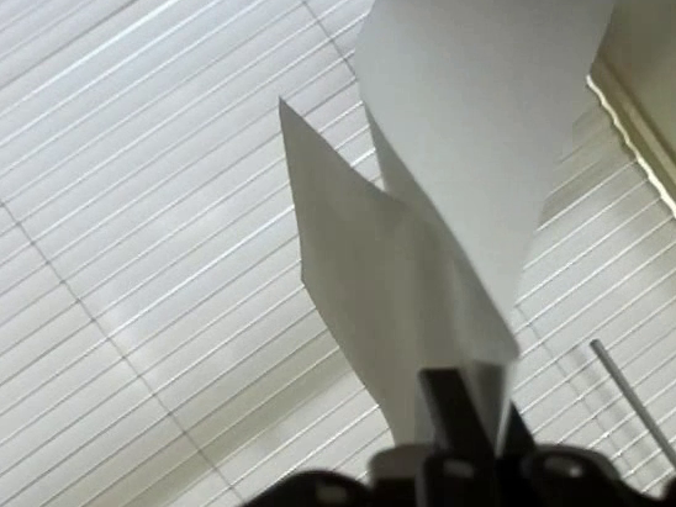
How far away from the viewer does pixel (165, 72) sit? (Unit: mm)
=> 804 millimetres.
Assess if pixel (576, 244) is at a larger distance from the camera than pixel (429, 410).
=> Yep.
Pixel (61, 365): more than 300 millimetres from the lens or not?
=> Yep.
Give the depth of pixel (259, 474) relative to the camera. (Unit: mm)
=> 775 millimetres.
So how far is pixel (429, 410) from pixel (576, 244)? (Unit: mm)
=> 722 millimetres.
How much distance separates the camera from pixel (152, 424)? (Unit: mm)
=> 766 millimetres.
